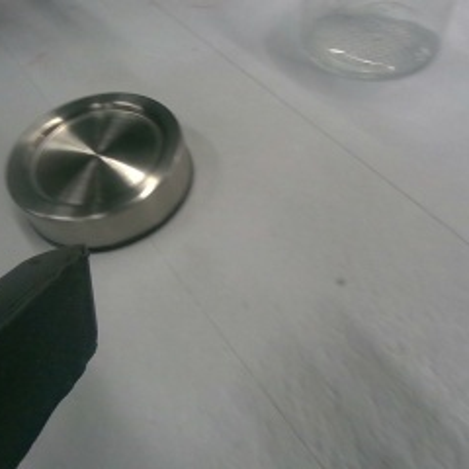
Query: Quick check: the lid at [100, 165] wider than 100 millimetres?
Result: no
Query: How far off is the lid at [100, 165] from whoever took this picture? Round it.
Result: 7 inches
